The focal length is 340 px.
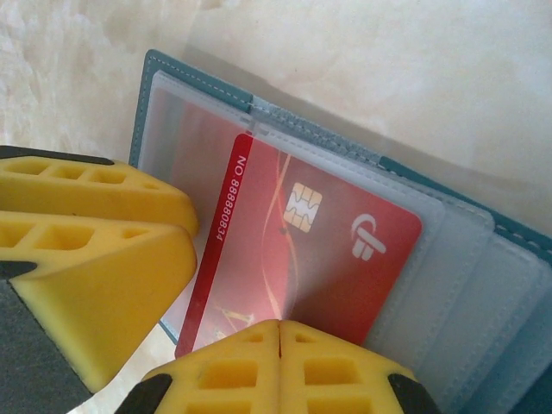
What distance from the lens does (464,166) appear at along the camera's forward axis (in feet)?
0.239

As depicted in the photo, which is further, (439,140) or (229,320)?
(229,320)

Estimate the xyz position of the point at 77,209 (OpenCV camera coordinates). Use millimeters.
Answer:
(-60, 0, 102)

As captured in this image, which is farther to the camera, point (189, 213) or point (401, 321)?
point (189, 213)

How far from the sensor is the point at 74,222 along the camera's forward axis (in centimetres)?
8.2

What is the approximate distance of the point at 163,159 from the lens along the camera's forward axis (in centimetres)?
12.7

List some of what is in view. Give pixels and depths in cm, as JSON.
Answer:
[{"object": "red credit card", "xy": [319, 251], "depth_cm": 8.3}]

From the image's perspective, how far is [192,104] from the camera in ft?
0.372

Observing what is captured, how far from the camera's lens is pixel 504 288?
6.3 cm

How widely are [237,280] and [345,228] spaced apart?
3.8cm

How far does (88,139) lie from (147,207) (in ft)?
0.359

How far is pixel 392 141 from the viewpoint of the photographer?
82mm

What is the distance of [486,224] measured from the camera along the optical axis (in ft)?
0.211

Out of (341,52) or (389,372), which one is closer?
(389,372)

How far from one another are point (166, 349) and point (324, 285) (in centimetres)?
9.9

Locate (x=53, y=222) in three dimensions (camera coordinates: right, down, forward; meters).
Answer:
(-0.053, 0.003, 0.081)

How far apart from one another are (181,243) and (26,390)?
0.045 m

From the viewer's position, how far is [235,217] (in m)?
0.097
